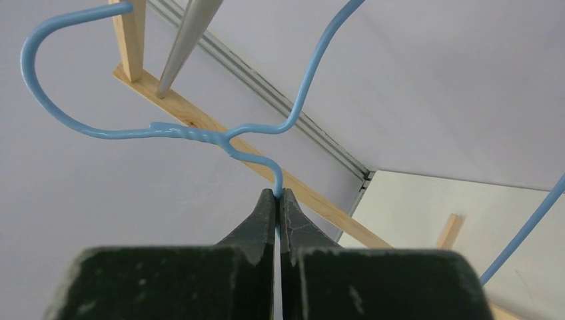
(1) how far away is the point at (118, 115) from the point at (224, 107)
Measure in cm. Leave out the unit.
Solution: 22.8
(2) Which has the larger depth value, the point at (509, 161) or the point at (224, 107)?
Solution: point at (224, 107)
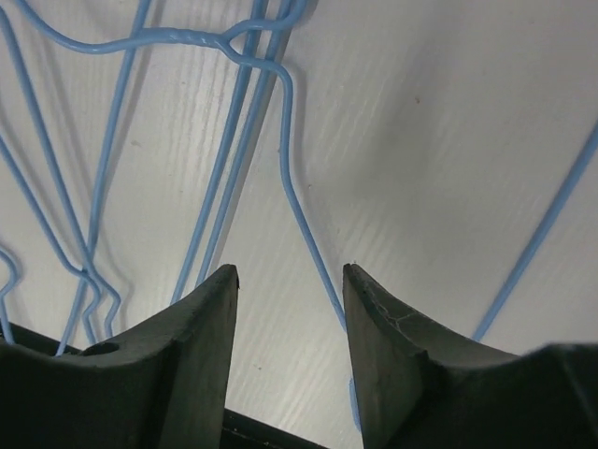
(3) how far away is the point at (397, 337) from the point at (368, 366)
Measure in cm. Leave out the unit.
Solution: 1.8
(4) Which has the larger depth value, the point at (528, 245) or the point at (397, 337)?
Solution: point at (528, 245)
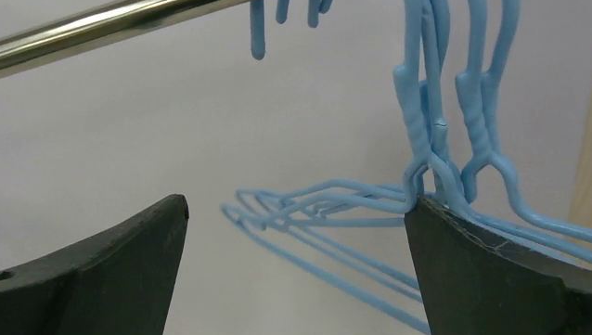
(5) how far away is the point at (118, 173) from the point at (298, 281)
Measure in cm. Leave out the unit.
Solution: 25.5
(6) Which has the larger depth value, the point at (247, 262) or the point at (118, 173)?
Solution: point at (247, 262)
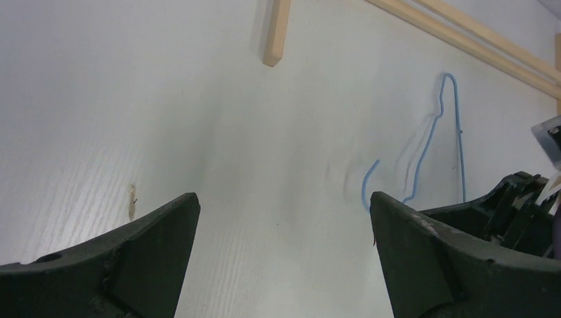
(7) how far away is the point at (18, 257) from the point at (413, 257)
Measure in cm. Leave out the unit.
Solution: 26.8
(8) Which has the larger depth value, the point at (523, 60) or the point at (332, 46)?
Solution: point at (523, 60)
